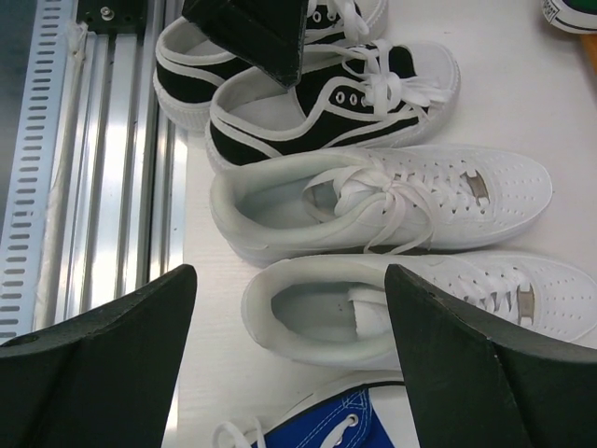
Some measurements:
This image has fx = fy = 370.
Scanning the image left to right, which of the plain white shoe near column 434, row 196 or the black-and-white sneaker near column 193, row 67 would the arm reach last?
The plain white shoe.
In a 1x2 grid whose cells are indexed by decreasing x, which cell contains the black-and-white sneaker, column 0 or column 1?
Column 1.
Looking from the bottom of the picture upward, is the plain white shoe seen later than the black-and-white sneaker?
No.
